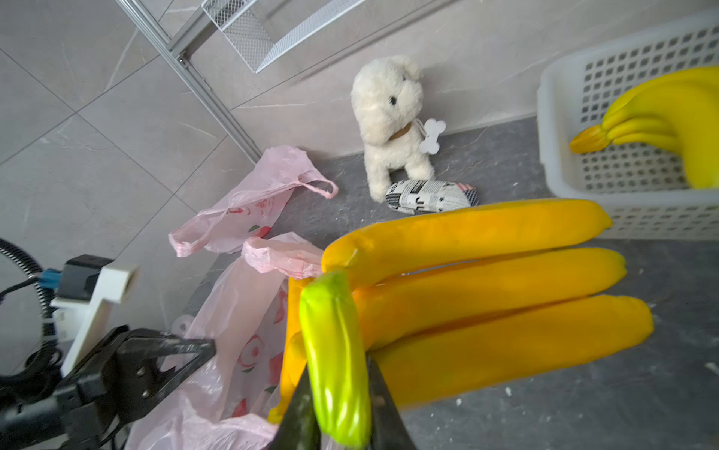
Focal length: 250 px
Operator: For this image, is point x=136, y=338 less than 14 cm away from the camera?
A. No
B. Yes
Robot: A.
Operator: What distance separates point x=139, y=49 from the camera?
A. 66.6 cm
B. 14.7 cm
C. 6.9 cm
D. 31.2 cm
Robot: A.
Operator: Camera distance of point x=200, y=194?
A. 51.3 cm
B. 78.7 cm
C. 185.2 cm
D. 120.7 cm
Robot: B.
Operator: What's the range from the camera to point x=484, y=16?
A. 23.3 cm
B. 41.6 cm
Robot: B.
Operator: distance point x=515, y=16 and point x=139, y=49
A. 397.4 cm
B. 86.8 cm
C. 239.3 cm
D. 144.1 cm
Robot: B.
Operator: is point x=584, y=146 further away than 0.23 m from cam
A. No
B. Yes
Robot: B.
